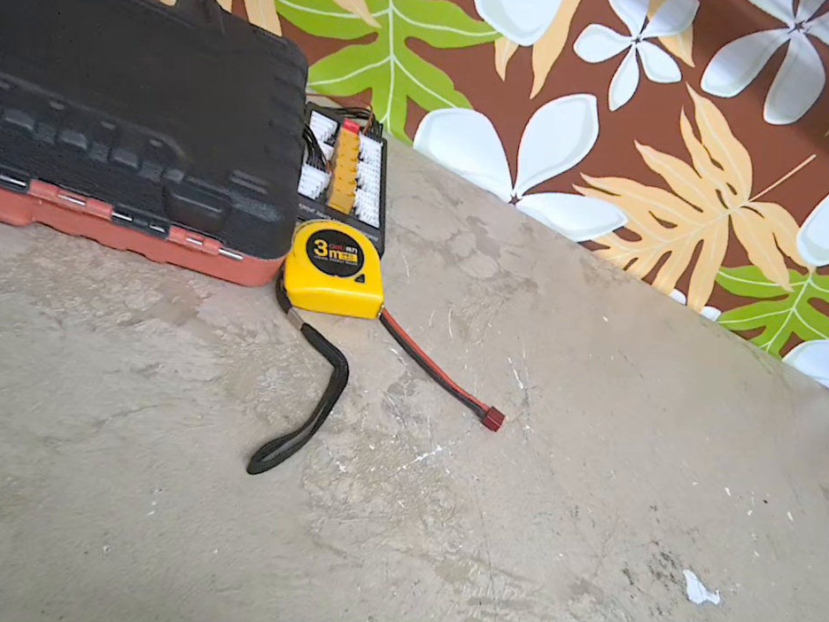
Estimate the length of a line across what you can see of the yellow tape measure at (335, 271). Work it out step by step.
Real span ≈ 5.5 cm
Edges: (330, 313), (341, 224)
Span in pixels = √((341 − 330)² + (313 − 224)²) = 90 px
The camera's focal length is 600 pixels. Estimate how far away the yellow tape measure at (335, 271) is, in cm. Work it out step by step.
Depth = focal length × real span ÷ span in pixels = 600 × 5.5 ÷ 90 = 36.7 cm
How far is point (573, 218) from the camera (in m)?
0.62
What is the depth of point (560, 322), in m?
0.49
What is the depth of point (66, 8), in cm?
30.7
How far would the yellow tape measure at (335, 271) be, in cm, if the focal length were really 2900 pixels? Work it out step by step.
Depth = focal length × real span ÷ span in pixels = 2900 × 5.5 ÷ 90 = 177.2 cm
